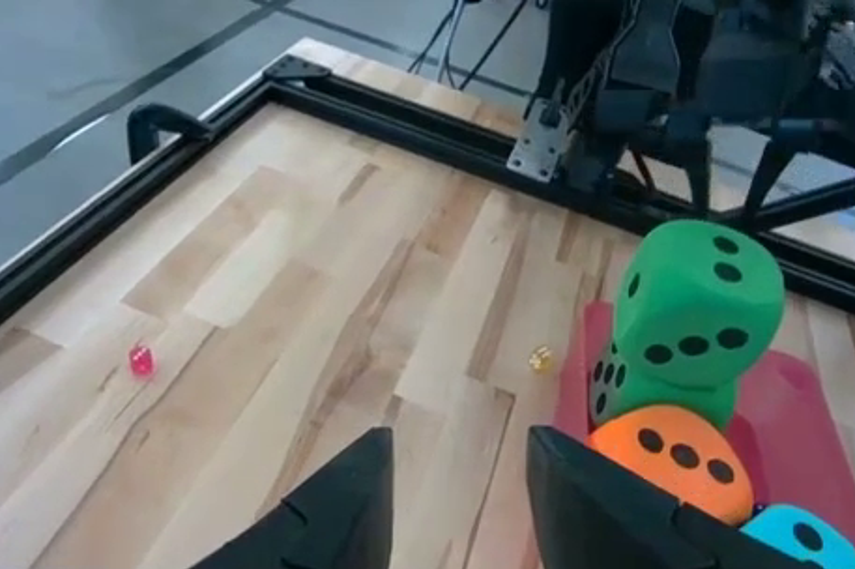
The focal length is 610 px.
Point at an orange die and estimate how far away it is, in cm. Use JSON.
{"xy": [659, 440], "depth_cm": 36.4}
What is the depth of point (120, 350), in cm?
43.1
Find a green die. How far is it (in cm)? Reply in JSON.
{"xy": [700, 298], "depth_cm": 33.7}
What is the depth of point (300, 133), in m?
0.658
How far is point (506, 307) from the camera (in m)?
0.539
